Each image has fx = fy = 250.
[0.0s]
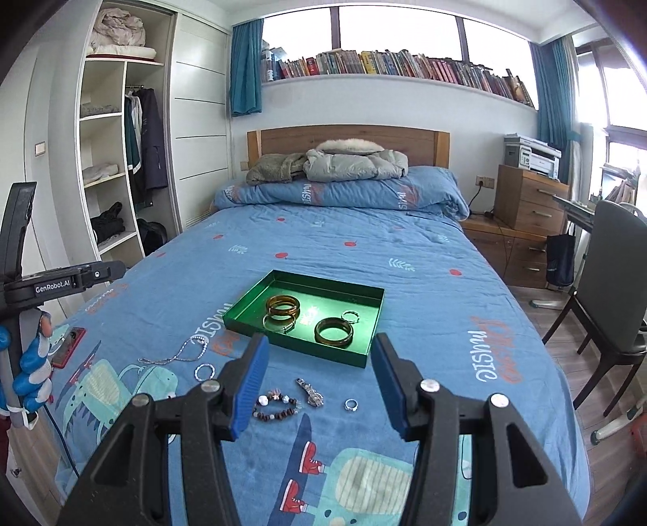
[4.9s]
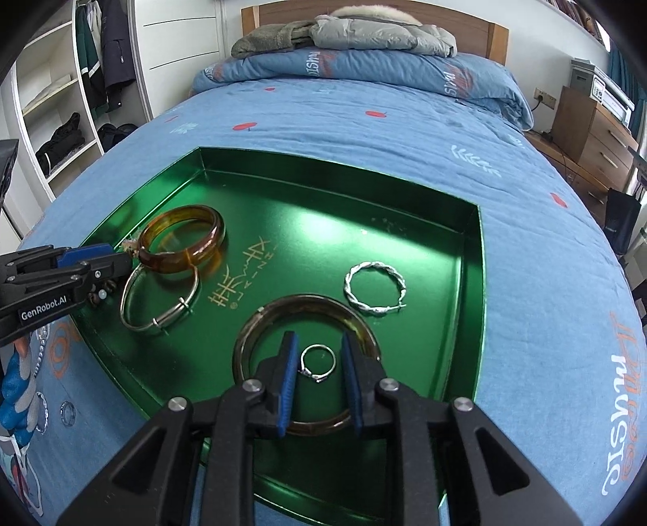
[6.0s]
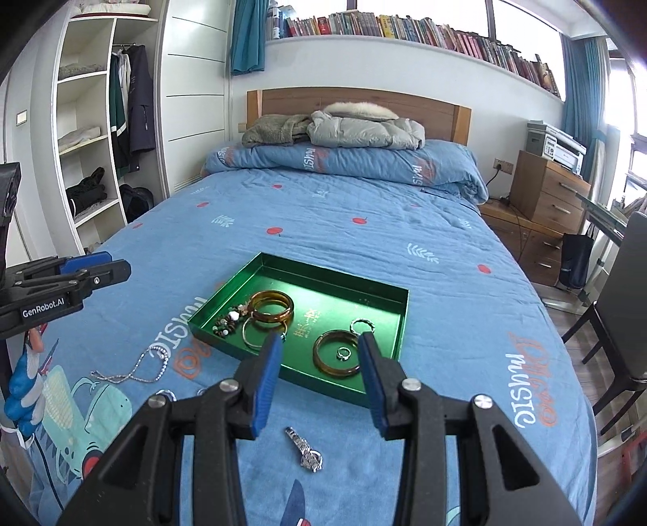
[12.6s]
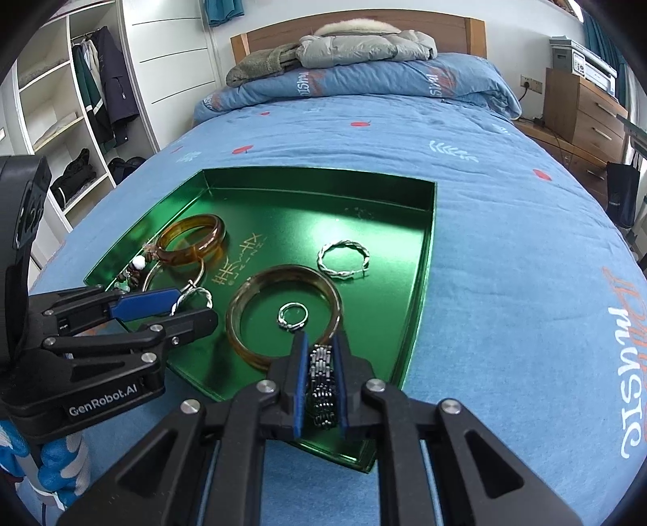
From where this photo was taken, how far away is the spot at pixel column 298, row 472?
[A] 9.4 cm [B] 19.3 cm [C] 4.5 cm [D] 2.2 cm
A
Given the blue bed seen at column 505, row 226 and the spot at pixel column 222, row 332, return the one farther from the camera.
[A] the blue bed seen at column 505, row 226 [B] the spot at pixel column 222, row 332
A
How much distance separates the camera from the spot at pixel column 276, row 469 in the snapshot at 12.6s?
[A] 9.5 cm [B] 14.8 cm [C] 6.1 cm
A
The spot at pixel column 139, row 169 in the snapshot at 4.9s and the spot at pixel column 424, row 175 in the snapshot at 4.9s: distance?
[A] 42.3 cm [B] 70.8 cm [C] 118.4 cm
A
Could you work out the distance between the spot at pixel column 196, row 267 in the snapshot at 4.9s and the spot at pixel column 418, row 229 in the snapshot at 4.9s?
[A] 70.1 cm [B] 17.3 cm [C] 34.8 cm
B
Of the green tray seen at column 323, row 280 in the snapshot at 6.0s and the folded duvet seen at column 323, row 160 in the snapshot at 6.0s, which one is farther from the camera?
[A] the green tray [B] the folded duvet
B
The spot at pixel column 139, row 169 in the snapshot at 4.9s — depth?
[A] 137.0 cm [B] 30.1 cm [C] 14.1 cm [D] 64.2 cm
B
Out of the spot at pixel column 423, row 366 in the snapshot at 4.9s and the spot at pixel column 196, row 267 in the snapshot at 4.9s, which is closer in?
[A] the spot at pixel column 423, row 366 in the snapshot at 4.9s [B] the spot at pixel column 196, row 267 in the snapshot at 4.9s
A
